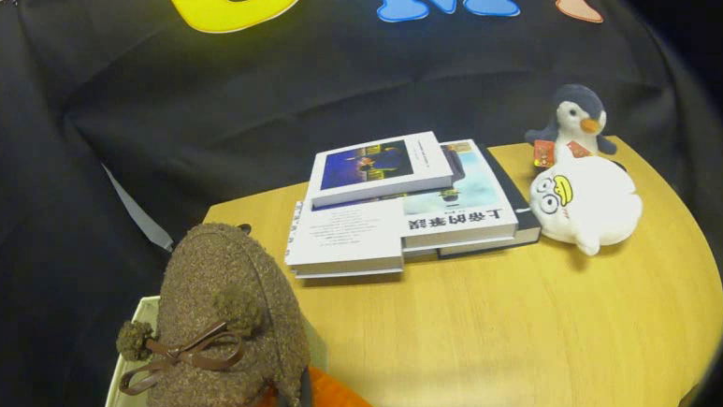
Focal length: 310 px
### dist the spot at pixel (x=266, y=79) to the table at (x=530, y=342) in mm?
740 mm

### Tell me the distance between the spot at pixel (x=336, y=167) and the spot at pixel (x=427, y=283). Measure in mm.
277 mm

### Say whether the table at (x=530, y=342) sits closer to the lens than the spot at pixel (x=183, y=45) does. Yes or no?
yes

